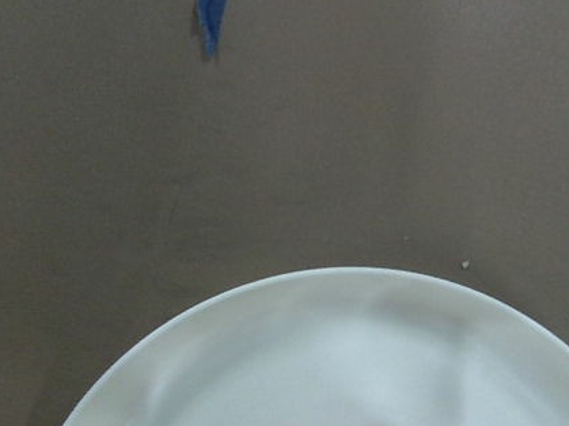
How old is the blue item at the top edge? The photo can't show how old the blue item is.
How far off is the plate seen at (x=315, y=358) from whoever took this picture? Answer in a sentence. The picture puts the plate seen at (x=315, y=358) at a depth of 0.185 meters.
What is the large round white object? a plate
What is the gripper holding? nothing that can be seen
